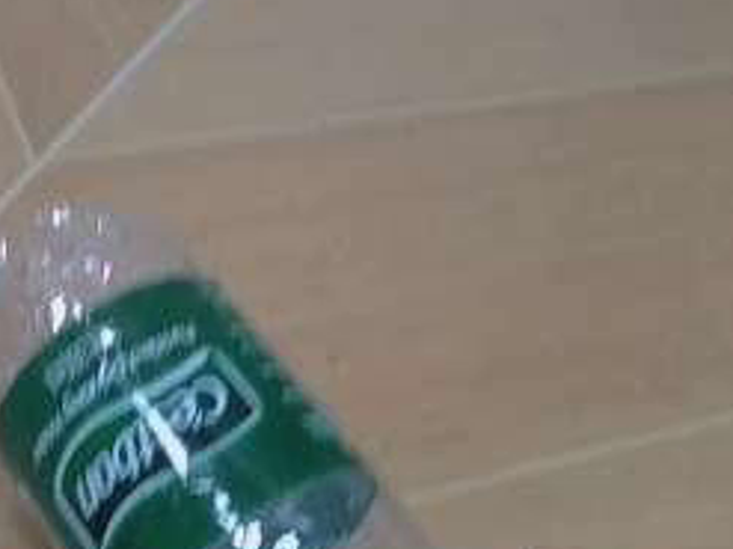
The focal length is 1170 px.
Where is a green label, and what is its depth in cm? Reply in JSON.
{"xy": [111, 440], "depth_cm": 23.6}
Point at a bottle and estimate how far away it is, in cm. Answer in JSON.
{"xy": [238, 544], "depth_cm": 22.4}
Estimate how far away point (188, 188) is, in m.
0.37
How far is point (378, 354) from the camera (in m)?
0.33
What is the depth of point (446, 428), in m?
0.32
